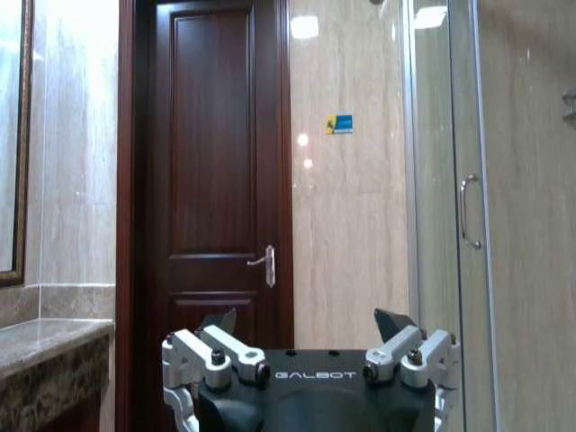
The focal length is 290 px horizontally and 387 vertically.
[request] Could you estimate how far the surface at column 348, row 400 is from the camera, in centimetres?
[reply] 11.4
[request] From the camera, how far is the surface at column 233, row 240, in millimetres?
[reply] 1445
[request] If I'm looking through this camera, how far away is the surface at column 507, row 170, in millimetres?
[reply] 1277
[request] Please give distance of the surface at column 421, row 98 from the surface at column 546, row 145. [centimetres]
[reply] 56.5
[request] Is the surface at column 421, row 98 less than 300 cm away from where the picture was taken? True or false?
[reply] true
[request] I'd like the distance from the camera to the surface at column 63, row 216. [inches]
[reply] 55.6
